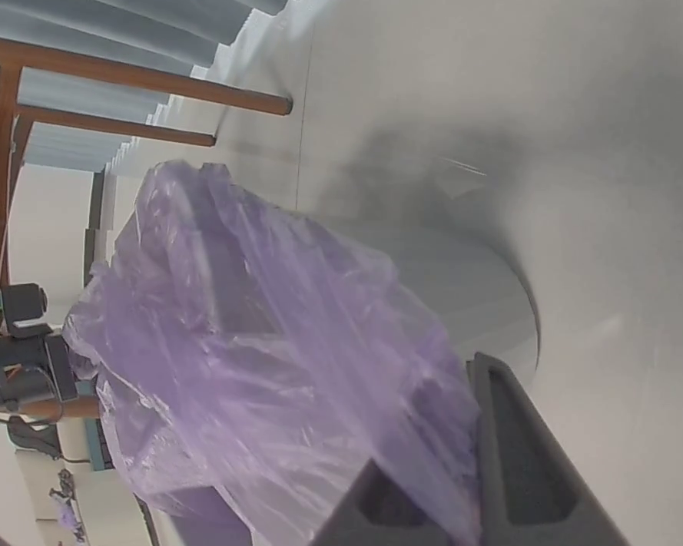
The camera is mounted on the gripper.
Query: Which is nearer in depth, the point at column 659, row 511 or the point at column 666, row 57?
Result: The point at column 666, row 57
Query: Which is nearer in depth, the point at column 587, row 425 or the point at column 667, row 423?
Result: The point at column 667, row 423
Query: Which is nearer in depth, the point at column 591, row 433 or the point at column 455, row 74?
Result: The point at column 591, row 433
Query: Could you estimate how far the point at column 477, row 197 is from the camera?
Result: About 12.6 inches
